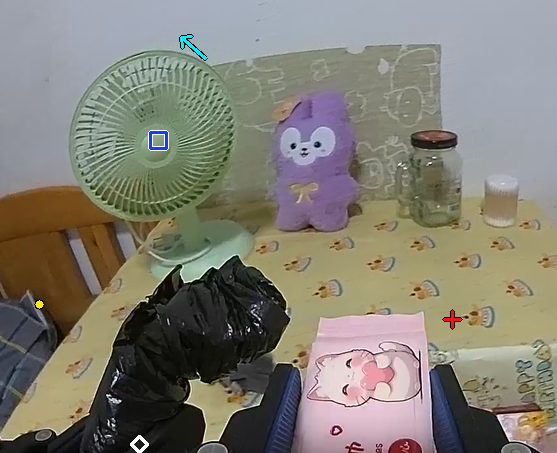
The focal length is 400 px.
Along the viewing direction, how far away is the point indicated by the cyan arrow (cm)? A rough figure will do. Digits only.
67
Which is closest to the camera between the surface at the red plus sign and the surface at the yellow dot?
surface at the red plus sign
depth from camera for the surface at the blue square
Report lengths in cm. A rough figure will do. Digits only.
45
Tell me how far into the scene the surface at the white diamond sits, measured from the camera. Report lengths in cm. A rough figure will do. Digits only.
11
